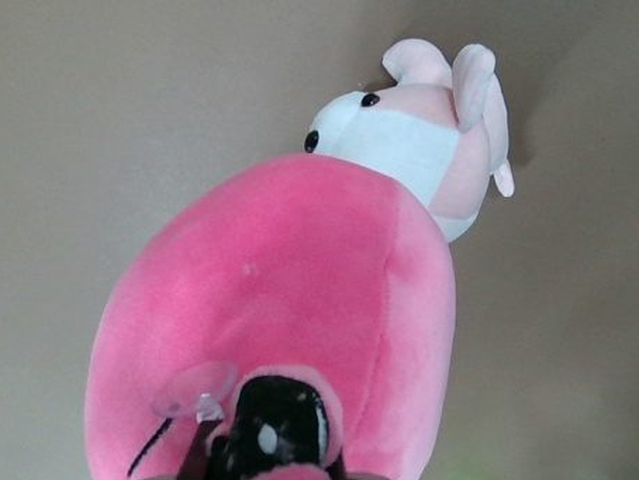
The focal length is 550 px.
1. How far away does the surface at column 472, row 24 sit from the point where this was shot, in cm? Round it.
41 cm.
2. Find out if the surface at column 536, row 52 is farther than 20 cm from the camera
Yes.
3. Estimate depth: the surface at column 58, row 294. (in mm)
626 mm.
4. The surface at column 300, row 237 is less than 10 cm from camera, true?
No.
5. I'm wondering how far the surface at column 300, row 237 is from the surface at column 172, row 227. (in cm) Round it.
5 cm.
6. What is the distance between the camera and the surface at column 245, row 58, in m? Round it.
0.45 m.
